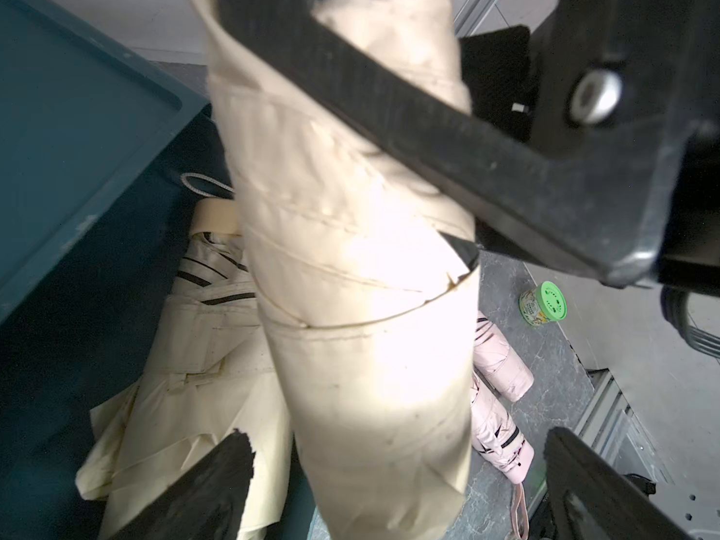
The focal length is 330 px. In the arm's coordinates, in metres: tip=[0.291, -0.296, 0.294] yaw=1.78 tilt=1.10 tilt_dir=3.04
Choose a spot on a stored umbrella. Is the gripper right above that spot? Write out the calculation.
Stored umbrella: at (196, 343)
Where the gripper would land: (399, 452)
Offset right in the picture ≈ -0.061 m
Offset up in the picture ≈ 0.044 m
Picture right, in the arm's axes = (cos(yaw), sin(yaw)) = (cos(1.78), sin(1.78)) = (-0.208, 0.978)
Picture up, in the arm's axes = (-sin(yaw), cos(yaw)) = (-0.978, -0.208)
Move = offset right · picture right + offset up · picture up = -0.061 · (-0.208, 0.978) + 0.044 · (-0.978, -0.208) = (-0.030, -0.069) m
Target = tip + move = (0.291, -0.296) + (-0.030, -0.069) = (0.261, -0.365) m
Length of the move = √((-0.030)² + (-0.069)²) = 0.075 m
Lined up (within 0.02 m)? 0.075 ≥ 0.02, so no
